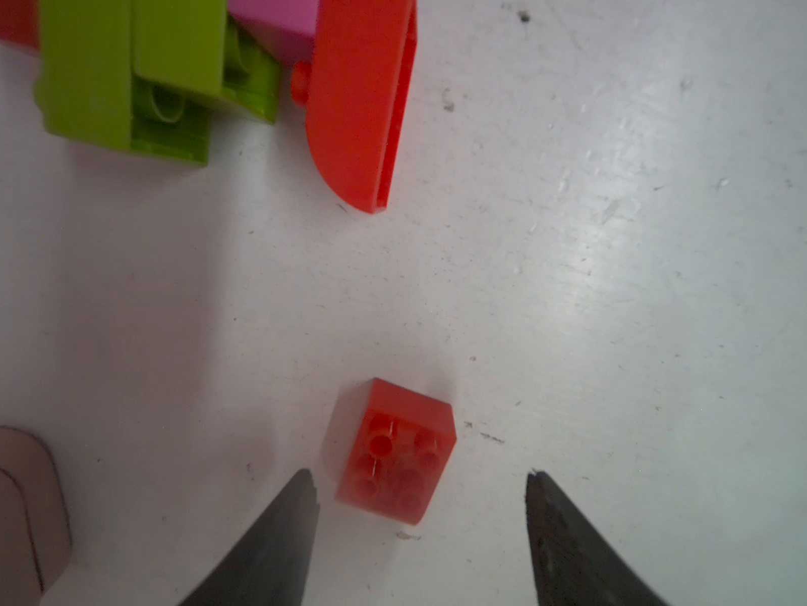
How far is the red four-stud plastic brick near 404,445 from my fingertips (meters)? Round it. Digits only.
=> 0.02
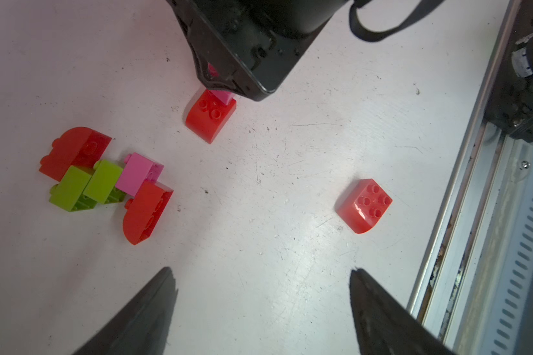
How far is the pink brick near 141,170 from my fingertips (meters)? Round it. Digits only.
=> 0.14
